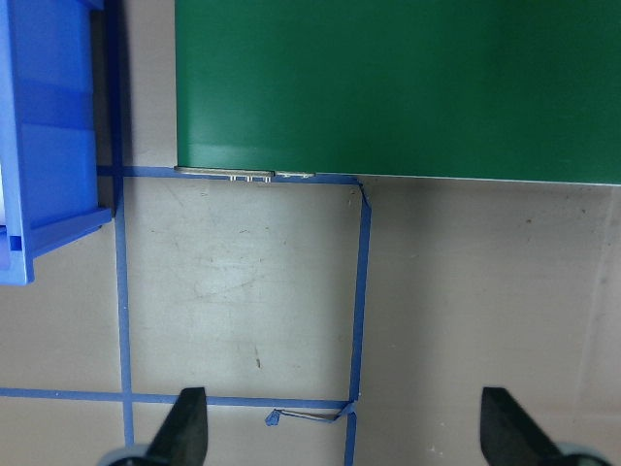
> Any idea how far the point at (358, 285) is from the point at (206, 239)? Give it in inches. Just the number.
6.2
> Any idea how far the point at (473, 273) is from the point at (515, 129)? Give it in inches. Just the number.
6.1
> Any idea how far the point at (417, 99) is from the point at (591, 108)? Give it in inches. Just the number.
5.4
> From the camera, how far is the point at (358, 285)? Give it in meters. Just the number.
0.453
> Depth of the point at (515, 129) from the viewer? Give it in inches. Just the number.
14.0
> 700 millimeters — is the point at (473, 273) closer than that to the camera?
Yes.
